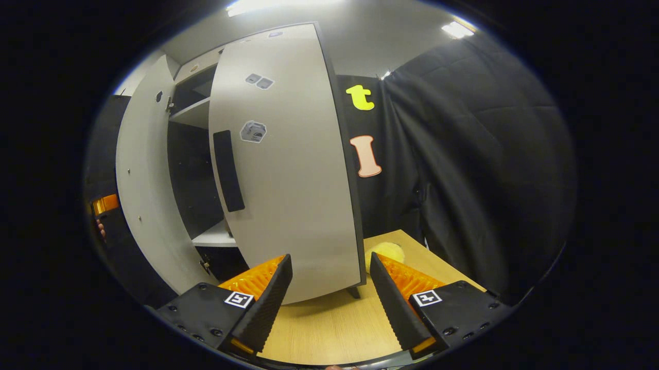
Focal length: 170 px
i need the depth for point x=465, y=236 around 62.4 cm
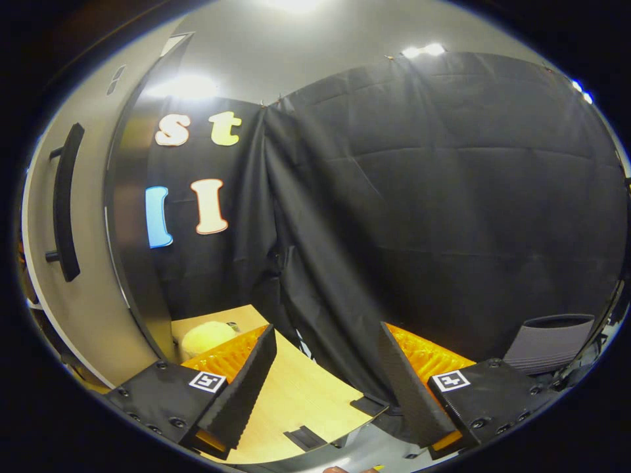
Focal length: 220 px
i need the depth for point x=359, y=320 around 75.9 cm
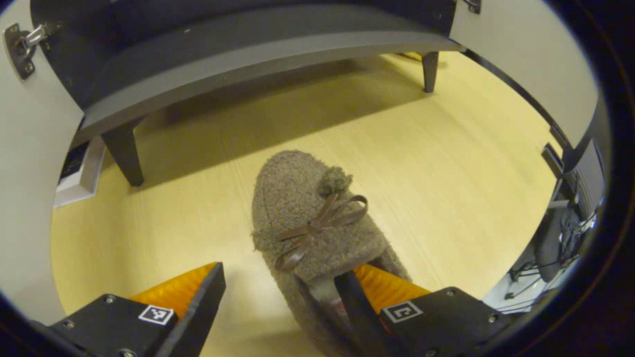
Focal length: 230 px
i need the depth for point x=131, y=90 around 10.7 cm
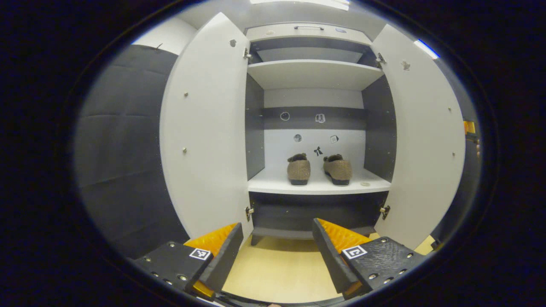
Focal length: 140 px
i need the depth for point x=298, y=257 around 41.0 cm
